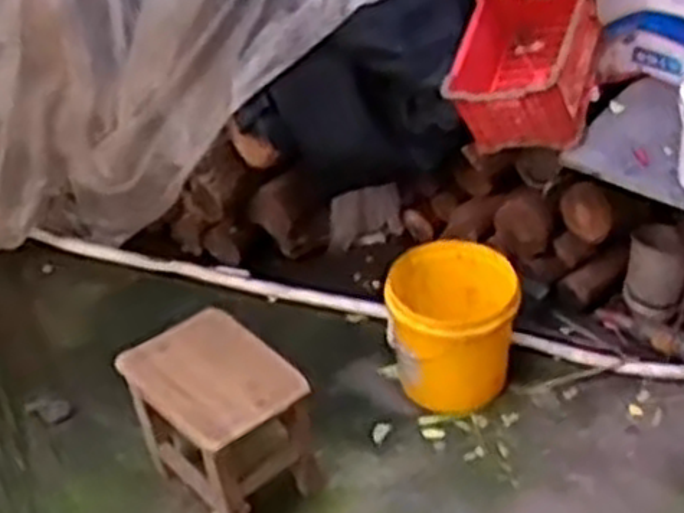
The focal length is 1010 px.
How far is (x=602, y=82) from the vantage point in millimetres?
1970

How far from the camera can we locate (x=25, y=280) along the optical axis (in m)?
2.338

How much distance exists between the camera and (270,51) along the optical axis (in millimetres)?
1952

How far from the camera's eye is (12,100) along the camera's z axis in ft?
7.215

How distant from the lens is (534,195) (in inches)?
79.37

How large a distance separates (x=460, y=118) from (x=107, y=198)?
800 mm

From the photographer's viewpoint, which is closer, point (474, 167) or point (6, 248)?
point (474, 167)

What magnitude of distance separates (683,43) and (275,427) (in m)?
1.058

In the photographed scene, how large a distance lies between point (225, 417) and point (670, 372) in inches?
35.41

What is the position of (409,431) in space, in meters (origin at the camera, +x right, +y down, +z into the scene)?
(0.131, 0.336, 1.946)

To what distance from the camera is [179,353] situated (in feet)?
5.728

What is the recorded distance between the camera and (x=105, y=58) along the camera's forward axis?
2255 millimetres

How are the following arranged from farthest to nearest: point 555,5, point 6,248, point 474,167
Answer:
point 6,248 → point 474,167 → point 555,5

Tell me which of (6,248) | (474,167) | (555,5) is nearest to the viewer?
(555,5)

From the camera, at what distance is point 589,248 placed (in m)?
2.022

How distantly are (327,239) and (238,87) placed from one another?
45.5 centimetres

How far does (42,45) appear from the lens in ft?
7.180

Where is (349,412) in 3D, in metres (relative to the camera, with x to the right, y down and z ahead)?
(0.017, 0.299, 1.957)

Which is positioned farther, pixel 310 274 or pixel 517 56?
pixel 310 274

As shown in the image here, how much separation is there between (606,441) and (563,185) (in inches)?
20.14

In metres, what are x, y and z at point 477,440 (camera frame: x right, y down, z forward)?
(0.258, 0.351, 1.915)

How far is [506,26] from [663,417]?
0.814 meters

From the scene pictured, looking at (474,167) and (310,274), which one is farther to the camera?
(310,274)
